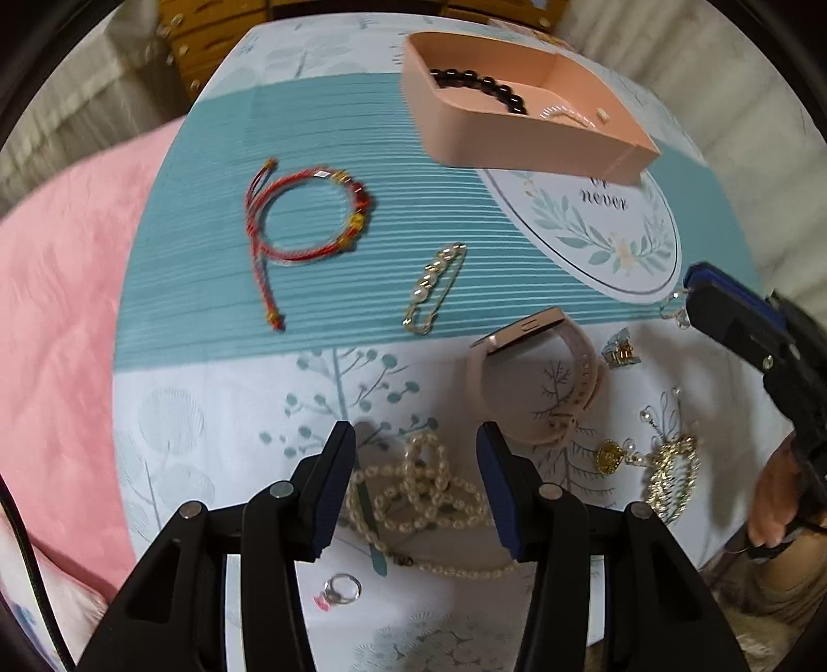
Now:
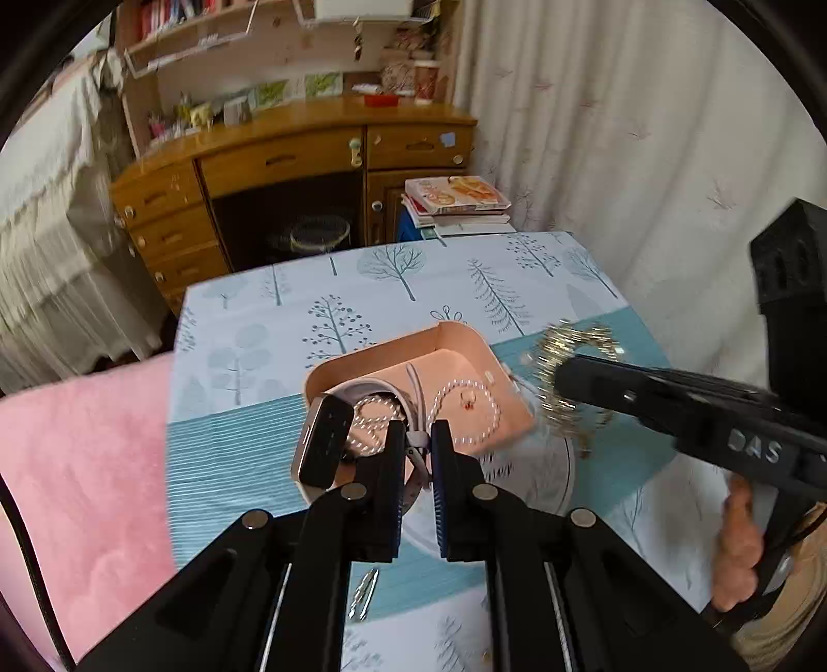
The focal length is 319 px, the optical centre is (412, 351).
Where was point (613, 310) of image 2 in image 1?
[696, 162]
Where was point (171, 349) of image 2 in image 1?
hidden
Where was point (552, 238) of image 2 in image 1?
[641, 89]
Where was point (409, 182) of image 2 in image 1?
[492, 19]
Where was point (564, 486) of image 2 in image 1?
[674, 256]
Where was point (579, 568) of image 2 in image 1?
on the gripper
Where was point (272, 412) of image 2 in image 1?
[341, 81]
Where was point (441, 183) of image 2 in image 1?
[526, 30]
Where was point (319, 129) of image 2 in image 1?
out of view
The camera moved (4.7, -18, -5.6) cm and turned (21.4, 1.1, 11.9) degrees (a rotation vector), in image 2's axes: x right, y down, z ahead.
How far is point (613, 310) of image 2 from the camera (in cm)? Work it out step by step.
Match in image 1: (696, 162)
Lens distortion: too large to triangulate
Estimated depth ≈ 41.6 cm
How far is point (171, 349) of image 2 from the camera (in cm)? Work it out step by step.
Match in image 1: hidden, so can't triangulate
Estimated depth ≈ 103.0 cm
